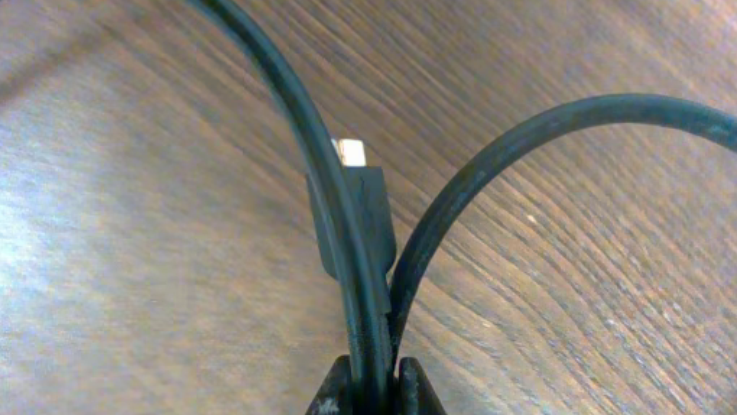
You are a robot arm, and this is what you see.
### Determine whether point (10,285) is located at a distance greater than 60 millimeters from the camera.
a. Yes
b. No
a

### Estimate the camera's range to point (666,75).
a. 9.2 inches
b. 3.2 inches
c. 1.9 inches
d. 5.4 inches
d

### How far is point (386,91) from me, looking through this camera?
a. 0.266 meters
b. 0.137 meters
b

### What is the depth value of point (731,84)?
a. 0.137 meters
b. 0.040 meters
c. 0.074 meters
a

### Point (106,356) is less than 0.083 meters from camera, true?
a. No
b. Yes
a

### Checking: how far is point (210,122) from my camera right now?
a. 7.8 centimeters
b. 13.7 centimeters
b

